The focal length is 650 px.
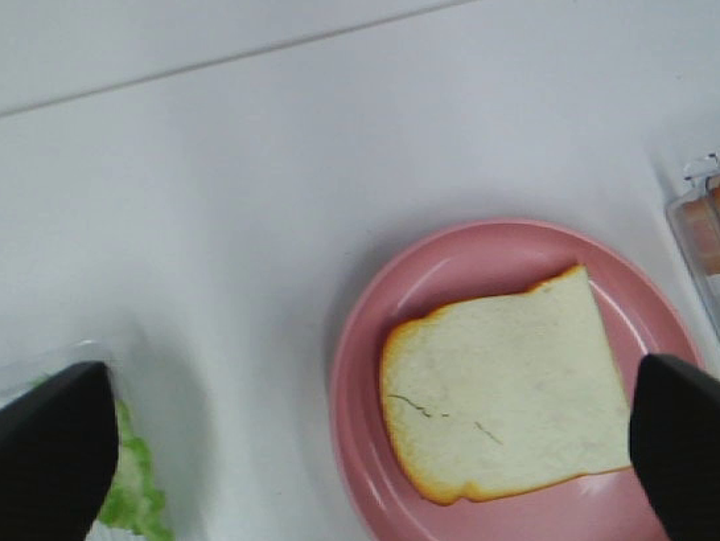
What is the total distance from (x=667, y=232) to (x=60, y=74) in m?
0.377

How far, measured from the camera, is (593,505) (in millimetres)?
368

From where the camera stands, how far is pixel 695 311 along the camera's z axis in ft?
1.304

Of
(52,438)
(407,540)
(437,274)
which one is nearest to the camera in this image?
(52,438)

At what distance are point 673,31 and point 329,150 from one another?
0.244 m

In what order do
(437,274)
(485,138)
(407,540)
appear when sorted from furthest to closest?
(485,138) → (437,274) → (407,540)

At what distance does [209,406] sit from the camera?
1.189 ft

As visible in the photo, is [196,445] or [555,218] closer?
[196,445]

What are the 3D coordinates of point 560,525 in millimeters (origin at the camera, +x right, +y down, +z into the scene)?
(109, 138, 364)

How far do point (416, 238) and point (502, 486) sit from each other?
0.142 m

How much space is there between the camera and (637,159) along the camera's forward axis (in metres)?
0.408

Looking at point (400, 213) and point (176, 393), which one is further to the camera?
point (400, 213)

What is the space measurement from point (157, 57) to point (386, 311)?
7.97 inches

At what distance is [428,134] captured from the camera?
0.396m

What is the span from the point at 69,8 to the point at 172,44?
0.207 ft

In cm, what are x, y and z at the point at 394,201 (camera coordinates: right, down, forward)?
(2.1, -4.1, 38.8)

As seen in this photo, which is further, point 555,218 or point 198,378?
point 555,218

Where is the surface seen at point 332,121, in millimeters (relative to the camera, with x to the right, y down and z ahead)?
(-17, -91, 391)

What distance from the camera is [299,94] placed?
1.284 feet

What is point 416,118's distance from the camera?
1.301 ft

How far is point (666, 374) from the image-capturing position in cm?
10.9

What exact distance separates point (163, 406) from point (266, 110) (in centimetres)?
17.8

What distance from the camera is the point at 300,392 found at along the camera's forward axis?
0.368 metres
